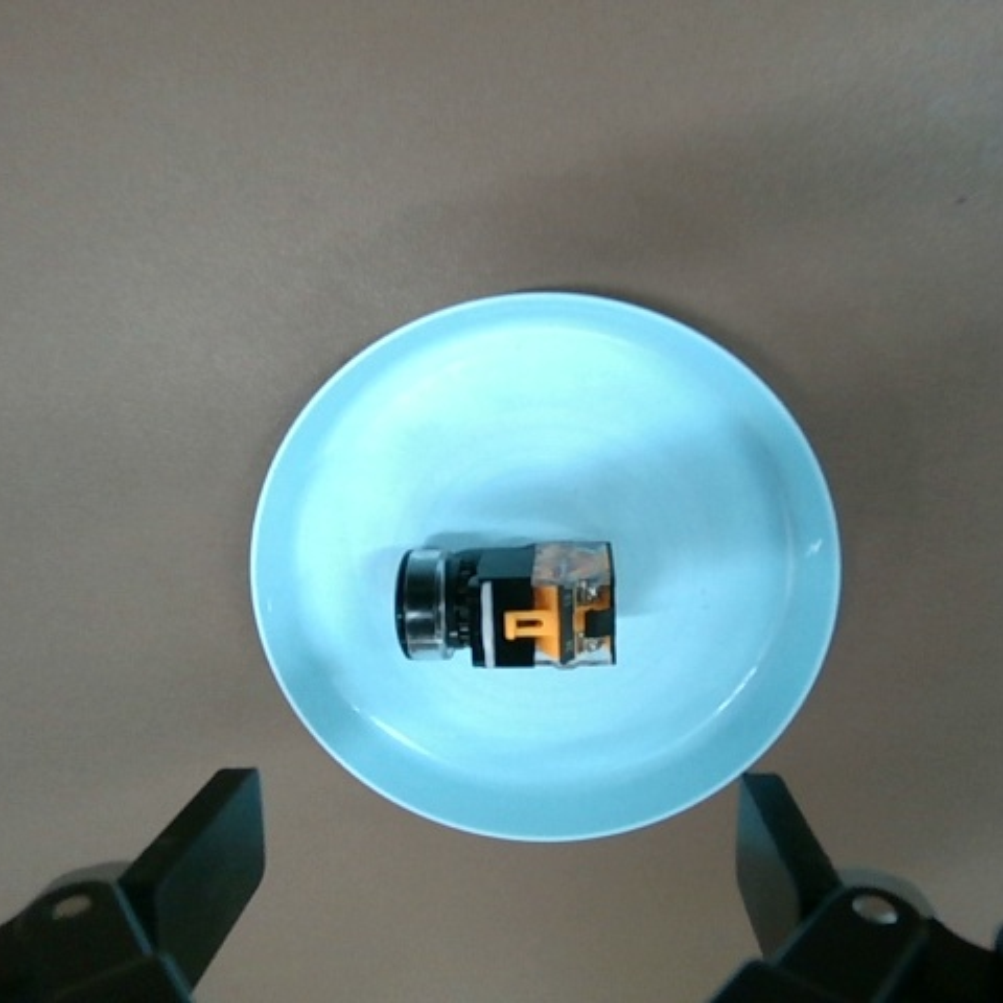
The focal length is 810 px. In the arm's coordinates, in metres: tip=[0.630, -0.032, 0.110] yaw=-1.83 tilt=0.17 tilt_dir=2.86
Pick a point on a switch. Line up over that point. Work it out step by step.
Switch: pixel (512, 607)
Spot straight below the gripper: (516, 649)
Gap right in the image ≈ -0.002 m
Gap up in the image ≈ 0.014 m
Image right, in the arm's axes = (cos(yaw), sin(yaw)) = (cos(-1.83), sin(-1.83)) = (-0.256, -0.967)
Image up, in the arm's axes = (-sin(yaw), cos(yaw)) = (0.967, -0.256)
Move = gap right · image right + gap up · image up = -0.002 · (-0.256, -0.967) + 0.014 · (0.967, -0.256) = (0.014, -0.002) m
Target = tip + move = (0.630, -0.032) + (0.014, -0.002) = (0.644, -0.034) m
Length of the move = √(0.014² + (-0.002)²) = 0.014 m
Lined up before moving (within 0.02 m)? 0.014 < 0.02, so yes
